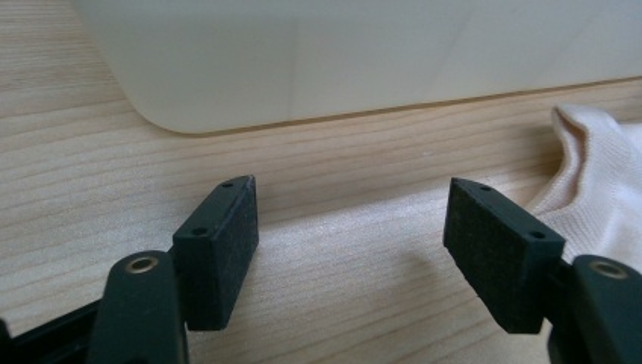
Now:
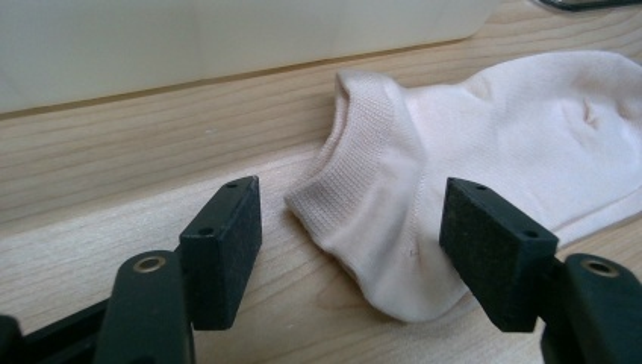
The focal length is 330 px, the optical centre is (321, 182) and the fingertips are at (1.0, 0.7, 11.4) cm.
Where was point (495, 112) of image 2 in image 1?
out of view
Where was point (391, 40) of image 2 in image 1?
[587, 75]
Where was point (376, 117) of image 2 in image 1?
[614, 153]
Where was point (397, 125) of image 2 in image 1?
[633, 162]
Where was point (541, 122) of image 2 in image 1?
out of view
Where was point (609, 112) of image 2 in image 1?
out of view
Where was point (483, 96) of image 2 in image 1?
out of view
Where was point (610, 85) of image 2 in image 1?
out of view
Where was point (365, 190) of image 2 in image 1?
[606, 225]
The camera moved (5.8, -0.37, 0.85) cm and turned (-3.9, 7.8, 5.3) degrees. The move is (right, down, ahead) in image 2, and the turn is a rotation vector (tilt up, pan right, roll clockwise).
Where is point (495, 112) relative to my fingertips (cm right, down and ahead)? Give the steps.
In image 1: out of view, so can't triangulate
Estimated depth ≈ 13.6 cm
Right of the camera = (x − centre x) × depth / focal length = (495 − 321) × 13.6 / 330 = 7.2 cm
Down from the camera = (y − centre y) × depth / focal length = (112 − 182) × 13.6 / 330 = -2.9 cm
From the fingertips = (right, down, depth) − fingertips = (7.2, -2.9, 13.6) − (1.0, 0.7, 11.4) = (6.2, -3.6, 2.2) cm
Between the fingers? no
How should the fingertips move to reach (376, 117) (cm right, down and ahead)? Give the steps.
In image 1: (614, 153)
Lens distortion: small
Without the rotation = (614, 153) rotated by (3.9, -7.8, -5.3) degrees = (540, 112)
Shift in x = 540 − 376 = 164 px
Pixels from centre = 540 − 321 = 219 px
Depth = (focal length × move right − pixels from centre × move ahead) / shift = (330 × 5.8 − 219 × 0.85) / 164 = (1914 − 186.15) / 164 = 1727.85 / 164 = 10.5 cm
Right of the camera = (x − centre x) × depth / focal length = (376 − 321) × 10.5 / 330 = 1.8 cm
Down from the camera = (y − centre y) × depth / focal length = (117 − 182) × 10.5 / 330 = -2.1 cm
From the fingertips = (right, down, depth) − fingertips = (1.8, -2.1, 10.5) − (1.0, 0.7, 11.4) = (0.8, -2.8, -0.9) cm
Between the fingers? no
